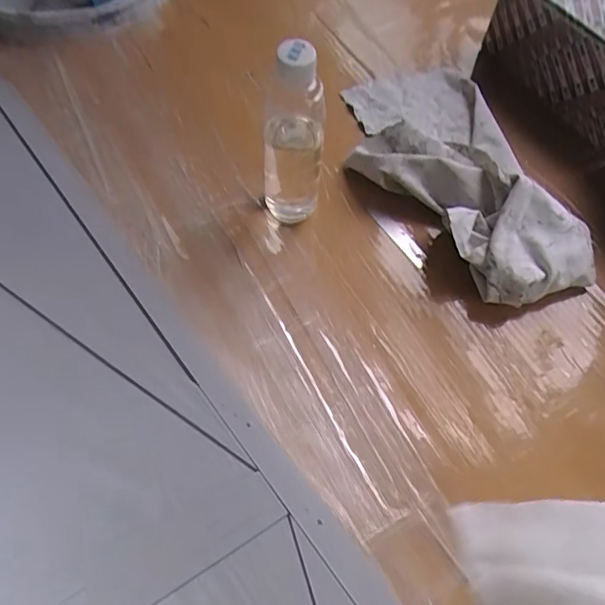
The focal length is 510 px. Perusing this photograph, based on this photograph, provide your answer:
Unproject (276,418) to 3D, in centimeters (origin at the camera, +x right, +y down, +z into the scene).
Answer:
(-2.3, 10.3, 45.3)

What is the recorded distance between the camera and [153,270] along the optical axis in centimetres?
54.0

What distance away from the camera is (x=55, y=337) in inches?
15.45

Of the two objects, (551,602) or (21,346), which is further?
(21,346)

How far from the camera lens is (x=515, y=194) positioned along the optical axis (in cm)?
49.4

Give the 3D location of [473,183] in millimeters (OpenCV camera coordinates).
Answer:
(180, -125, 536)

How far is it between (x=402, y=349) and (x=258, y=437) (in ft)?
0.530

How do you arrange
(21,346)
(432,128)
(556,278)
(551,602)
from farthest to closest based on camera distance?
1. (432,128)
2. (556,278)
3. (21,346)
4. (551,602)

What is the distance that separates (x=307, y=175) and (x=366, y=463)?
0.288m

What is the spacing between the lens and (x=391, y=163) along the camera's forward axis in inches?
21.34

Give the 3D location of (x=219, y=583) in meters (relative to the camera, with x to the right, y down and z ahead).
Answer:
(-0.051, 0.173, 0.314)

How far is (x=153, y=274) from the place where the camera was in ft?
1.770

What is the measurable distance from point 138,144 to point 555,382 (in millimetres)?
571

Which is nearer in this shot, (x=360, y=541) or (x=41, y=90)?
(x=360, y=541)

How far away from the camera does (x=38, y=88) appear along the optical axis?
0.629 m

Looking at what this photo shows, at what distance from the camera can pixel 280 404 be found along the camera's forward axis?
0.460 metres

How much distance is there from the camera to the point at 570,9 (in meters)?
0.570

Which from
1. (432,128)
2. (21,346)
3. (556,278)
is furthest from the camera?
(432,128)

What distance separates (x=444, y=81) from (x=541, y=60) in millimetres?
114

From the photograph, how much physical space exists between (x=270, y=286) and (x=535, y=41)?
1.463ft

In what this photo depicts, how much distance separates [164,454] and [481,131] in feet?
1.636

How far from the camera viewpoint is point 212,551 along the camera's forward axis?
0.329 m

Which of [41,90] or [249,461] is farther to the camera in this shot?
[41,90]
